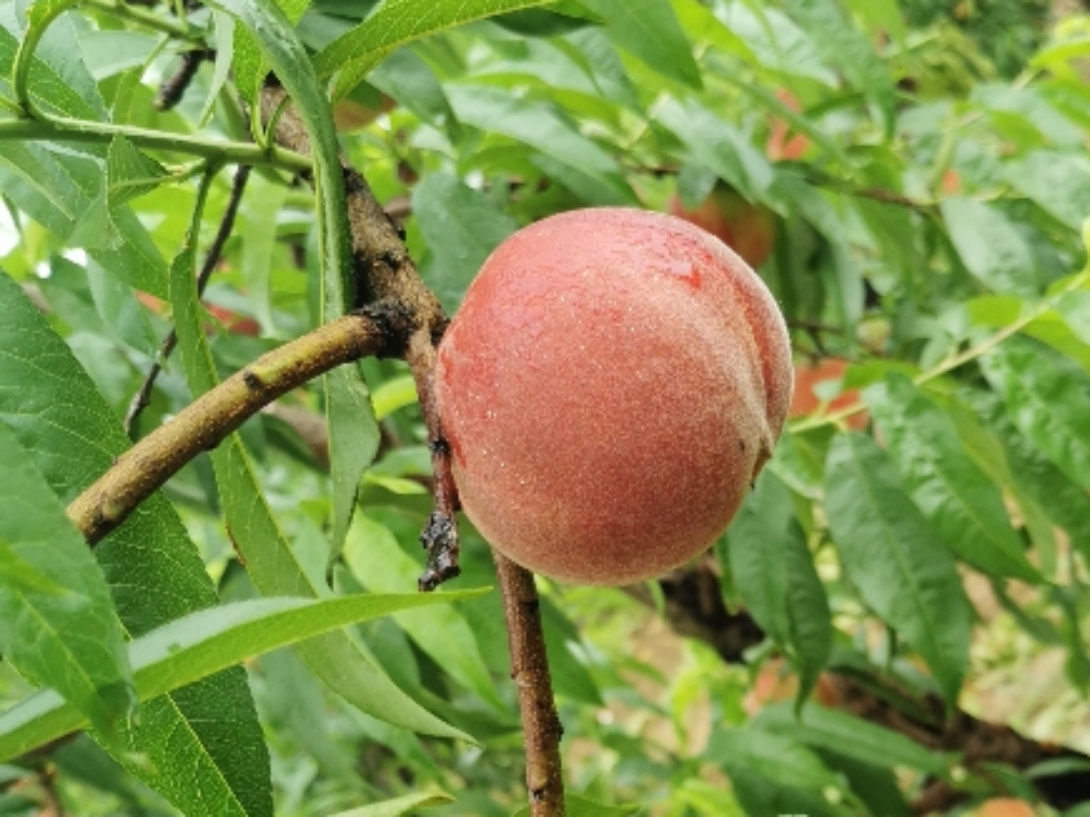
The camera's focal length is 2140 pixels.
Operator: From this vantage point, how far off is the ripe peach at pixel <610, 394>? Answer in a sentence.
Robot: In this image, the depth of the ripe peach at pixel <610, 394> is roughly 38.4 centimeters.
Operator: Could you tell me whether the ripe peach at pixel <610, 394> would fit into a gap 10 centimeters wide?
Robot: Yes.
